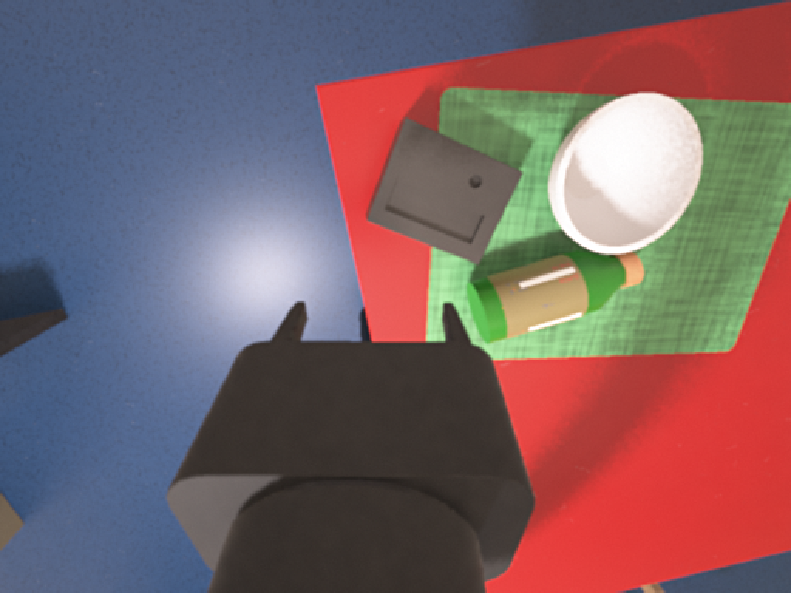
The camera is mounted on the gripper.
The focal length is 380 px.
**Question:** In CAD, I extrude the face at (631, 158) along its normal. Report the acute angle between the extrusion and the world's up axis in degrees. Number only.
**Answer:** 47

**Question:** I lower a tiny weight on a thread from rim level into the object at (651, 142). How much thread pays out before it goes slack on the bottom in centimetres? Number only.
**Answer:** 5.2

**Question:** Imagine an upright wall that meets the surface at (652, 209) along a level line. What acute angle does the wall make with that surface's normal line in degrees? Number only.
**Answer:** 68

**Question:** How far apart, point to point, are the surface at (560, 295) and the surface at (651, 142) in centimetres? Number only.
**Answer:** 13.6

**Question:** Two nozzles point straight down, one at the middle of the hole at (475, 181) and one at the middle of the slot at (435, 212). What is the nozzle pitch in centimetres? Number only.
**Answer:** 3.7

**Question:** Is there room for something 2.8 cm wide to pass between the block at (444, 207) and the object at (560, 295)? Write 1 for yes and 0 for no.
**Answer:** 0

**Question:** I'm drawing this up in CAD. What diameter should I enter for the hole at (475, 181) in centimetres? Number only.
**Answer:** 1.0

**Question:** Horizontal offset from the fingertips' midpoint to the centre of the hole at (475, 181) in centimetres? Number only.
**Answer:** 9.7

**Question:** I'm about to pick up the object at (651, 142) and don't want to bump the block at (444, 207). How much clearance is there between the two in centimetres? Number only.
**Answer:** 2.0

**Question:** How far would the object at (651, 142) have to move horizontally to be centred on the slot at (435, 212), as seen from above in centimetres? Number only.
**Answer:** 13.9

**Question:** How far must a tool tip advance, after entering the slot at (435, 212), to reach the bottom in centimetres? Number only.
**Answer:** 0.4

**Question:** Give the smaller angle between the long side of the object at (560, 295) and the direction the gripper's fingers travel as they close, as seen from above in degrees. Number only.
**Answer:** 16

